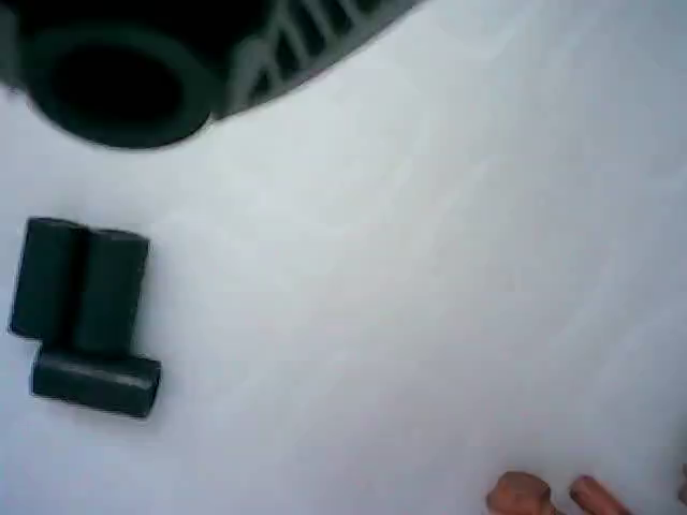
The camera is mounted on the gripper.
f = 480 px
**Question:** The surface at <19, 441> is how far from the camera? Tell me briefly.
**Answer:** Looks like 275 millimeters.

**Question:** Guess how far the surface at <1, 206> is from the lens. Tell me briefly.
**Answer:** Its depth is about 298 millimeters.

**Question:** how far apart the surface at <19, 441> and the surface at <2, 143>
Tell me briefly.
**Answer:** That's roughly 183 millimeters.

